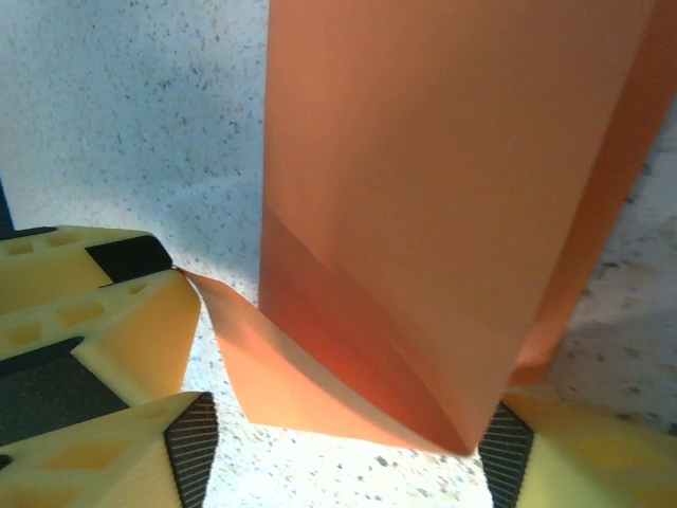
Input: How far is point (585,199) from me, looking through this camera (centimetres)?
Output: Approx. 7 centimeters
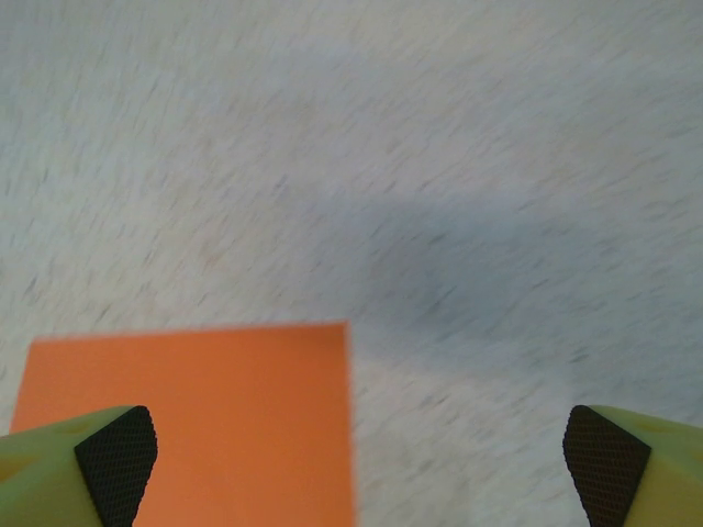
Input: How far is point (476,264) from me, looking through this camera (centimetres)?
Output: Approx. 26 centimeters
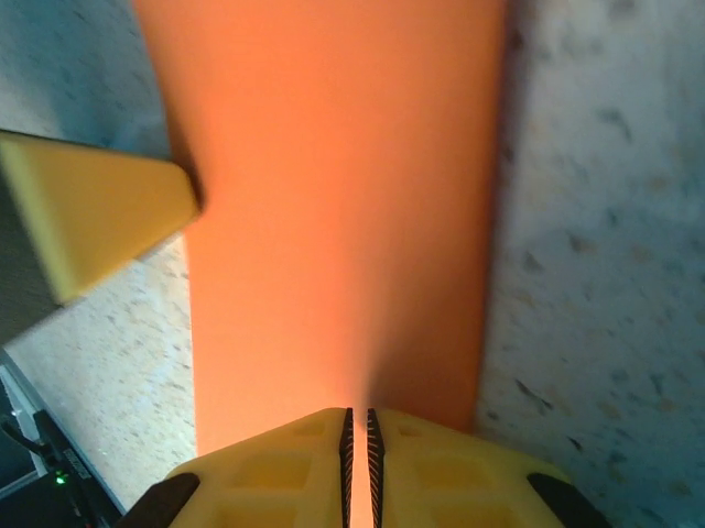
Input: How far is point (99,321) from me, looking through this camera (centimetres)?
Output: Approx. 21 centimeters
